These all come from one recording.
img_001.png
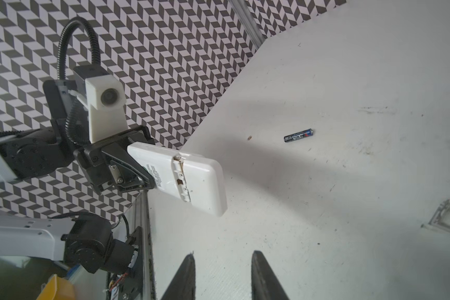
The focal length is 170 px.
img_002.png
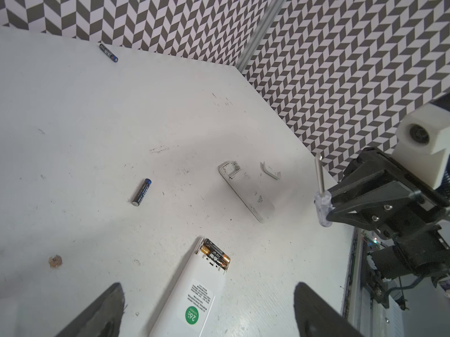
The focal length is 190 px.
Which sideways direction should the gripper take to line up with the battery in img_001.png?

Right.

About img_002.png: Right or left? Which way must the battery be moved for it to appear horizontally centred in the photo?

Right.

